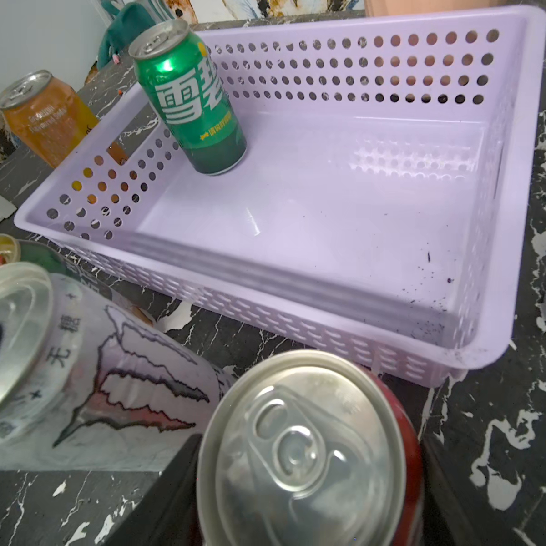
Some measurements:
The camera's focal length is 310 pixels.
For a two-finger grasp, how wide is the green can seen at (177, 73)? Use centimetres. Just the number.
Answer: 6.3
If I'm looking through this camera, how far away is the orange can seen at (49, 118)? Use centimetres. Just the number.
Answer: 27.4
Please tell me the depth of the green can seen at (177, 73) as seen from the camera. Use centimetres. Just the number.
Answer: 25.1
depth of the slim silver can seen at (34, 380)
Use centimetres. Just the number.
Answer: 8.3
